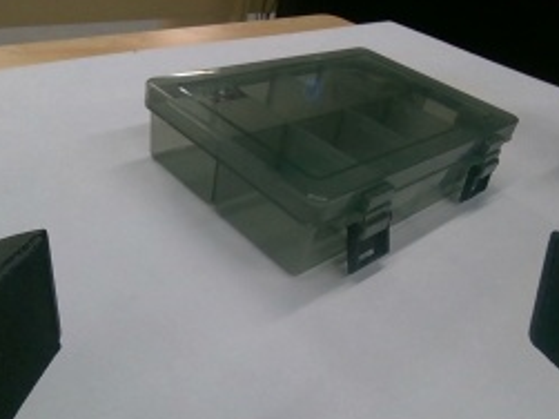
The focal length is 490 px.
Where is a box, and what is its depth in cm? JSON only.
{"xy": [319, 143], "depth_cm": 24.3}
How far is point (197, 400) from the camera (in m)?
0.172
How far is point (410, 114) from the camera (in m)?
0.304
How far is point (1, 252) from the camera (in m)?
0.079
